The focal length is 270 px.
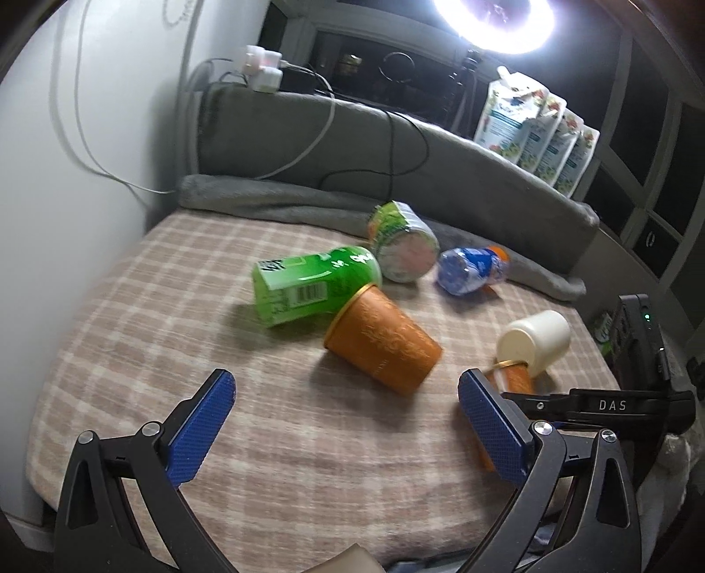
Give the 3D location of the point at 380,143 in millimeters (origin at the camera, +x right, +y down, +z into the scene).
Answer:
(51, -227, 366)

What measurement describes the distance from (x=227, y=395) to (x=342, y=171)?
384mm

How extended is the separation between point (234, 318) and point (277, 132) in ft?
0.970

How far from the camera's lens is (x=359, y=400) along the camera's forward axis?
0.709 ft

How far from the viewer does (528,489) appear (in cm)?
4.0

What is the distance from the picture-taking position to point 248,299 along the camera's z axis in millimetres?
268

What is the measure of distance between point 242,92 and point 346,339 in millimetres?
396

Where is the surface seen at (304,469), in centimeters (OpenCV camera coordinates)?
(-3.0, 12.5, 16.1)

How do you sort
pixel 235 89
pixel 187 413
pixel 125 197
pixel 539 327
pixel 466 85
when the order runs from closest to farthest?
pixel 187 413
pixel 539 327
pixel 125 197
pixel 235 89
pixel 466 85

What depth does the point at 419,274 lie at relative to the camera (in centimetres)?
34.9

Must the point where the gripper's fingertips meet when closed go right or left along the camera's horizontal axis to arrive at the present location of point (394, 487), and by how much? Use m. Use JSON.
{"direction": "right", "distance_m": 0.035}

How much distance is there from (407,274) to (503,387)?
198 millimetres

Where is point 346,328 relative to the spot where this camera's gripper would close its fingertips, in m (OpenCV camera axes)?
(0.000, -0.008, 0.078)

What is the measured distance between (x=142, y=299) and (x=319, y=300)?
0.193 meters

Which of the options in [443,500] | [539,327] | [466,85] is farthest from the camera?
[466,85]

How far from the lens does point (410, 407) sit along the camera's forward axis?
22.1 centimetres

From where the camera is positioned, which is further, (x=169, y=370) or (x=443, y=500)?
(x=169, y=370)

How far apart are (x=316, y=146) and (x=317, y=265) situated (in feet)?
0.783

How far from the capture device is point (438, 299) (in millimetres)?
354

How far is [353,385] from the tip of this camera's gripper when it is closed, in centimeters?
10.6

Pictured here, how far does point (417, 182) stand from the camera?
1.322 ft

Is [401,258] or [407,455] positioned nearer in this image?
[407,455]

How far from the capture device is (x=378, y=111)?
0.341 metres

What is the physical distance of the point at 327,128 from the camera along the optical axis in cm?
35.3

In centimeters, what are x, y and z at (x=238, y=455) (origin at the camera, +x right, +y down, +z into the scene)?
(-7.6, 11.4, 15.5)

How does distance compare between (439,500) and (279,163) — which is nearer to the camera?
(439,500)

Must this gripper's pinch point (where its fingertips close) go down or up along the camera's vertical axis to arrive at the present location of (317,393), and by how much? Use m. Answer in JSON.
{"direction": "down", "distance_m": 0.048}
